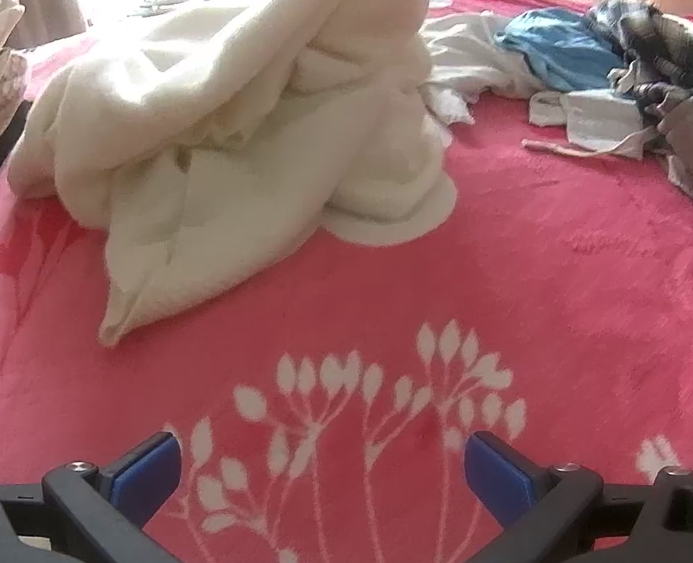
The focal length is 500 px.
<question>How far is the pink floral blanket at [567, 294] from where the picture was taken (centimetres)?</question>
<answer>29.8 cm</answer>
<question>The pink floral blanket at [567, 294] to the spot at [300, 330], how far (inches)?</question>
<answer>6.5 in</answer>
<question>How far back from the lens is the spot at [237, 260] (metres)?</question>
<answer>0.297 m</answer>
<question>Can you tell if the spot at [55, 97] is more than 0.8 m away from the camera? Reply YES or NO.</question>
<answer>NO</answer>
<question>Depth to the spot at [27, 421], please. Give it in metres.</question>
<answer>0.240 m</answer>
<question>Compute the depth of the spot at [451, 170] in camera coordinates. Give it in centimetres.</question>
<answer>38.6 cm</answer>
